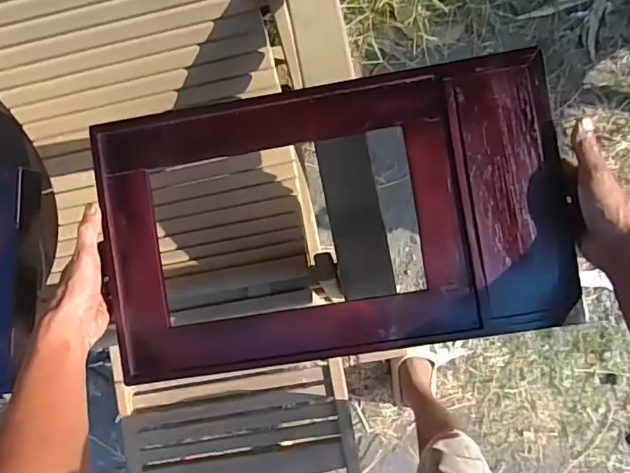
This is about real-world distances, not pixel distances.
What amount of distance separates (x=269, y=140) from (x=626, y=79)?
93.6 cm

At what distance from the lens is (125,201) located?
23.26 inches

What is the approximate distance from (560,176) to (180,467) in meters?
1.10

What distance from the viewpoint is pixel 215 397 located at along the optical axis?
1127 millimetres

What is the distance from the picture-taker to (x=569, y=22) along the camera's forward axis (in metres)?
1.11

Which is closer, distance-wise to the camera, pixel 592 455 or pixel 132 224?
pixel 132 224

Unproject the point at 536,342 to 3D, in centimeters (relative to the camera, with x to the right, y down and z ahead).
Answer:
(51.4, 24.5, 118.1)

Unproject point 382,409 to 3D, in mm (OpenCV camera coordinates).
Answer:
(160, 413, 1209)

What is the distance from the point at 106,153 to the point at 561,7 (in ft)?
3.36

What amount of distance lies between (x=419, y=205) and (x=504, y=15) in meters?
0.78

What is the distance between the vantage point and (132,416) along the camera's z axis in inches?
41.72

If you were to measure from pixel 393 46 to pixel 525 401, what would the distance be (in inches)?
34.31

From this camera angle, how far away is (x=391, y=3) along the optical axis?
107.7 cm

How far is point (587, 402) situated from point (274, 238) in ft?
2.80

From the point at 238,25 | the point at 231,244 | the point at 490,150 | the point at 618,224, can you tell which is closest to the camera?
the point at 618,224

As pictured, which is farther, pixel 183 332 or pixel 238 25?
pixel 238 25

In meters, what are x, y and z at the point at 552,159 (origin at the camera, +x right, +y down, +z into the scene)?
(0.257, -0.084, 0.551)

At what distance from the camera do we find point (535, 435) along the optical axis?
118.2 cm

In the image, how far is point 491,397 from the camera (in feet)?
3.90

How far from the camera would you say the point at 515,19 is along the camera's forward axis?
3.710 ft

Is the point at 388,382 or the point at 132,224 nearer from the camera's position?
the point at 132,224

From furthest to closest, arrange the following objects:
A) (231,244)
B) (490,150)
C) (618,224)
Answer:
(231,244) → (490,150) → (618,224)

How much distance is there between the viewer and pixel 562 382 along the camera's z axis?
118.2 cm
